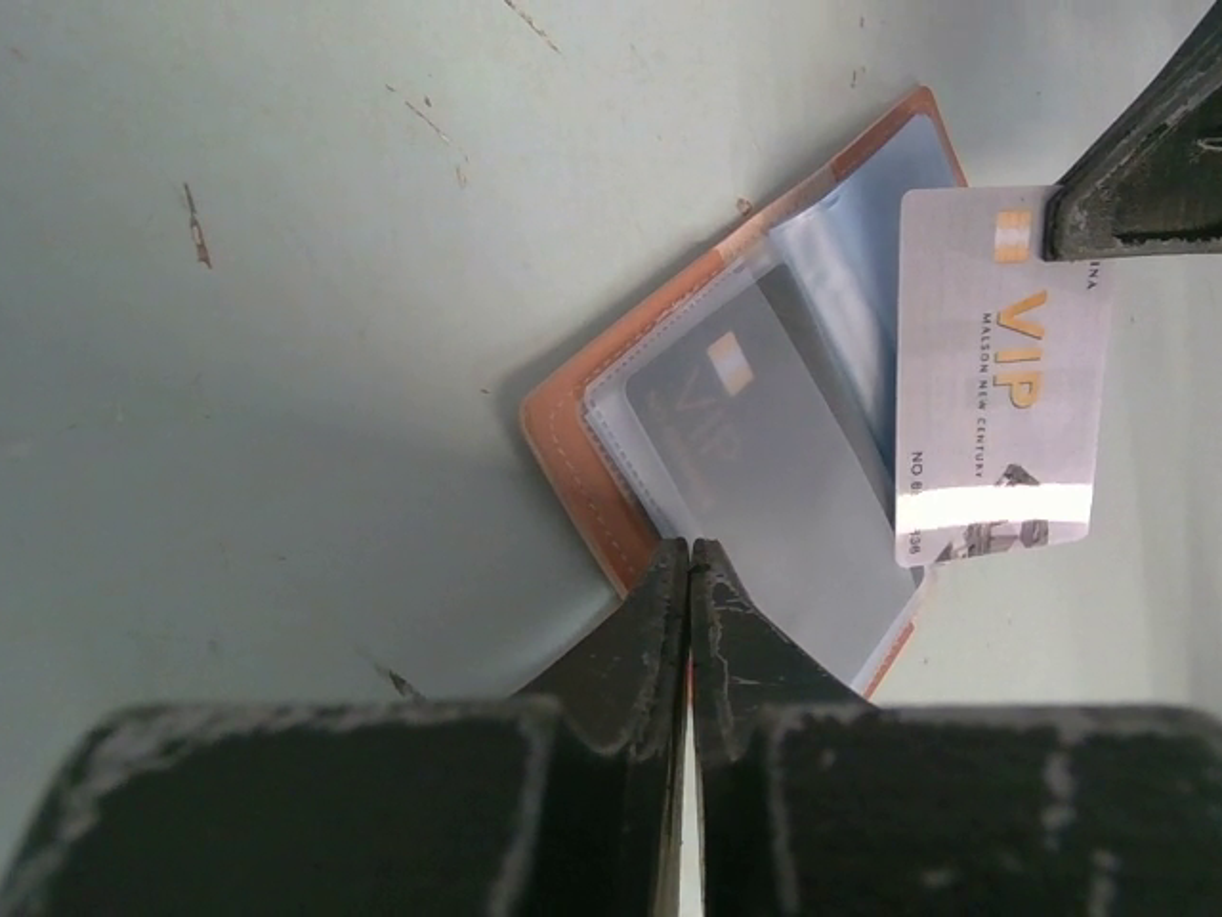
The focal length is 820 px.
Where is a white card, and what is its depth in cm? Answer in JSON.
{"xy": [1005, 310], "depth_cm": 18.6}
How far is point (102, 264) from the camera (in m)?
0.100
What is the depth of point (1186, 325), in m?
0.362
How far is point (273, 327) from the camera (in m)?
0.113
